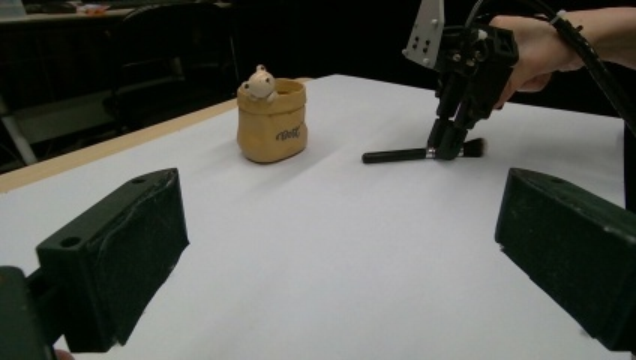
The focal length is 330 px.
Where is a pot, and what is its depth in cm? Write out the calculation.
Pixel: (272, 122)
Edge pixels: (272, 75), (272, 162)
Size in pixels = 162 - 75 = 87 px
Actual size: about 9.6 cm
Distance = focal length * actual size / size in pixels = 330 * 9.6 / 87 = 36.4 cm
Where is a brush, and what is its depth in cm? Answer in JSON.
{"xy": [398, 155], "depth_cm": 37.6}
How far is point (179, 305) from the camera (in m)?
0.214
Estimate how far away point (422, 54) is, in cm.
31.6
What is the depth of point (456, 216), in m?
0.291
